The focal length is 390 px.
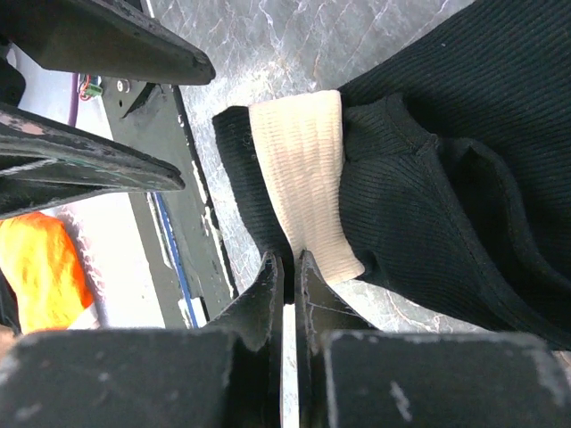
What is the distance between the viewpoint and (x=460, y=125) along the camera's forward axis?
12.2 centimetres

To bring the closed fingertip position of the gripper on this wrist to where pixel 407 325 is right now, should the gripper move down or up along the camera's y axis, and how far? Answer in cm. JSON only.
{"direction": "down", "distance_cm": 2.9}

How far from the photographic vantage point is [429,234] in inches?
4.78

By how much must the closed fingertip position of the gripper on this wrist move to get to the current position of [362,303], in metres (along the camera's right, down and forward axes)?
(0.033, 0.024, 0.026)

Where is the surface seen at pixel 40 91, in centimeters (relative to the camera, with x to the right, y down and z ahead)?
(-31.4, -15.7, 50.1)

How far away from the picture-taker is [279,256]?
0.475 feet

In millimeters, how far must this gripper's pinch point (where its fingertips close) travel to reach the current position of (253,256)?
85

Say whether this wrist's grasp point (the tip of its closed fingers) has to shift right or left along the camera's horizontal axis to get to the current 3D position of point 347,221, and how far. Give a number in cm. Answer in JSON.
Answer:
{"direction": "right", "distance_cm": 2.1}

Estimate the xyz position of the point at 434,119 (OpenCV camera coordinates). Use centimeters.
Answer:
(5.0, -3.2, 12.7)

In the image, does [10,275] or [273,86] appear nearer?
[273,86]

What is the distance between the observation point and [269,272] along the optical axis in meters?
0.118

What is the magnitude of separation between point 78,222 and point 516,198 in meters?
0.487

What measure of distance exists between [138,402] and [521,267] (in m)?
0.111

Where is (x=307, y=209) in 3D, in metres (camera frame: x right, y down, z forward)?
(0.008, -0.002, 0.145)

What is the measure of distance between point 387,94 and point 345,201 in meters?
0.041

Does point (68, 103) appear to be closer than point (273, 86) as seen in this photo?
No

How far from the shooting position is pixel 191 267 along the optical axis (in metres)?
0.290

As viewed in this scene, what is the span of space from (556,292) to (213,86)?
201mm

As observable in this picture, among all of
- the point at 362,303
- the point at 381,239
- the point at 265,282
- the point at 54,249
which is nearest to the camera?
the point at 265,282

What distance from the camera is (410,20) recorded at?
0.138m

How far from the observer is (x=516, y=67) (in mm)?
107

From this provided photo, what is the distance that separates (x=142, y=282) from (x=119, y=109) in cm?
15.3

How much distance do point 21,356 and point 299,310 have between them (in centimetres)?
6.4

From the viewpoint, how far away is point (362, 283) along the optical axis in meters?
0.173

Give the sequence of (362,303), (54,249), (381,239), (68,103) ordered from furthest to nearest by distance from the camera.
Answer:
(54,249)
(68,103)
(362,303)
(381,239)

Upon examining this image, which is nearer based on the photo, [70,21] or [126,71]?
[70,21]

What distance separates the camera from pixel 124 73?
145mm
